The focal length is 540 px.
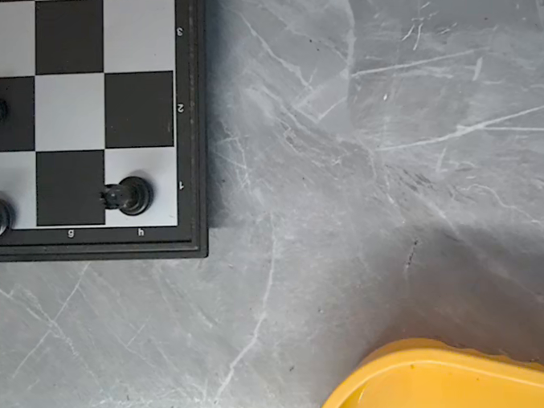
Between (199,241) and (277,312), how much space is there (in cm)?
5.4

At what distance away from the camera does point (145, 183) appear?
10.80 inches

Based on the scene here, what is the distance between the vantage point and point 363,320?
0.276m

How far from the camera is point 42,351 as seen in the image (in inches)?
12.32

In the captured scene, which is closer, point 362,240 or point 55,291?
point 362,240

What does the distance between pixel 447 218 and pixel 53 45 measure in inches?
8.45

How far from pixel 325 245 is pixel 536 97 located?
129 millimetres

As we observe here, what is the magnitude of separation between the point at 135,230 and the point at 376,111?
5.22 inches

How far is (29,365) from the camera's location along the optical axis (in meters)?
0.314

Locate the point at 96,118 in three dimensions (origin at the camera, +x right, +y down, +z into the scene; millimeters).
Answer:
(-85, -41, 282)

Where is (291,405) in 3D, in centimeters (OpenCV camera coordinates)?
(1.2, 9.6, 28.5)

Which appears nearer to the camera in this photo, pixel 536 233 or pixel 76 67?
pixel 536 233

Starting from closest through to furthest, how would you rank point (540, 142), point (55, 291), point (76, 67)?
1. point (540, 142)
2. point (76, 67)
3. point (55, 291)

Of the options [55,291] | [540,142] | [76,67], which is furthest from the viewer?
[55,291]

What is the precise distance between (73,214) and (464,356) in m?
0.196

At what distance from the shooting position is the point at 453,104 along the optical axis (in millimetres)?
265

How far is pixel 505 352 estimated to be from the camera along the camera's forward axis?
0.859ft

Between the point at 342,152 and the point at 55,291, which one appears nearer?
the point at 342,152

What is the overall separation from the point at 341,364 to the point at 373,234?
64 millimetres

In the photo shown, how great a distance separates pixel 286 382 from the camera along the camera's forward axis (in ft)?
0.936

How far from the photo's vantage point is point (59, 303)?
310mm

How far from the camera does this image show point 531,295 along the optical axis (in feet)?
0.848

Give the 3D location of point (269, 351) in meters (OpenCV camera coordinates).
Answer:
(0.001, 0.070, 0.287)
